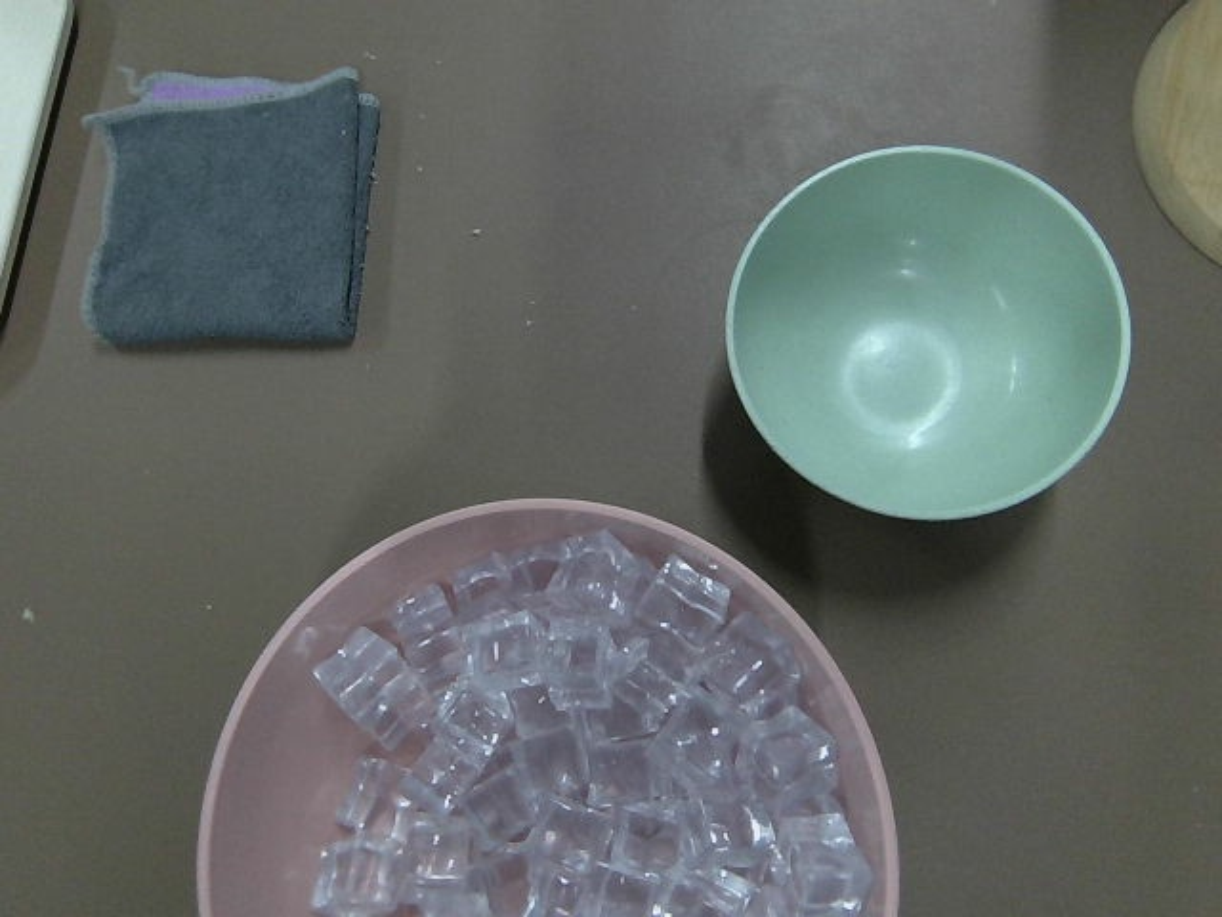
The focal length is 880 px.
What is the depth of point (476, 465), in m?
0.373
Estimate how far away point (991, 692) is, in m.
0.332
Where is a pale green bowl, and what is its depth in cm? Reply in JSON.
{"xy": [927, 319], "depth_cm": 35.7}
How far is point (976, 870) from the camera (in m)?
0.321
